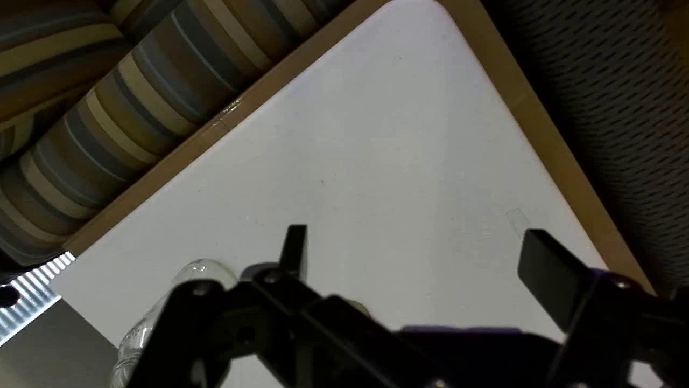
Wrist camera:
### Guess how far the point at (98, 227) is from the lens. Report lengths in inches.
It's 20.6 inches away.

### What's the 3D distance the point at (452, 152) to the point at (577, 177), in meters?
That's roughly 0.170 meters.

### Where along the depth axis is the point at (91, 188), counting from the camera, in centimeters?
The camera is 53.5 centimeters from the point at (91, 188).

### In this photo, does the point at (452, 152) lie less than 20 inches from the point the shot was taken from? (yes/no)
yes

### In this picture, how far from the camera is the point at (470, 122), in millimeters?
Looks like 421 millimeters.

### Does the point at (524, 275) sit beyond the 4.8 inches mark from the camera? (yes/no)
yes

